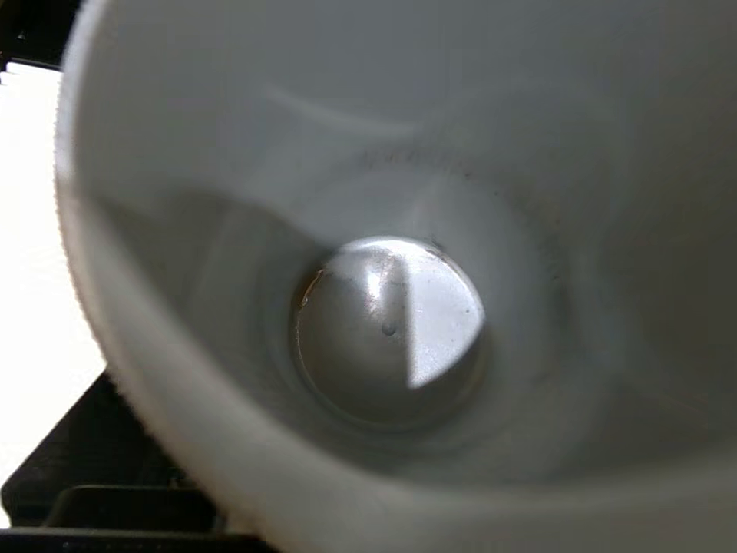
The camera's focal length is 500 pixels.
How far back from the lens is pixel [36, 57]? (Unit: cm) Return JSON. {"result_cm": 18.1}
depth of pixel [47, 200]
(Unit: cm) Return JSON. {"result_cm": 16.7}
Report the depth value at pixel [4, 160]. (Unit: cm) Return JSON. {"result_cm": 16.7}
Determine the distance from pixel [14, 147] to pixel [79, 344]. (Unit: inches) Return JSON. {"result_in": 2.9}
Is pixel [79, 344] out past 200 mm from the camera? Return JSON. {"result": false}
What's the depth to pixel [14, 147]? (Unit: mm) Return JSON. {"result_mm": 169}
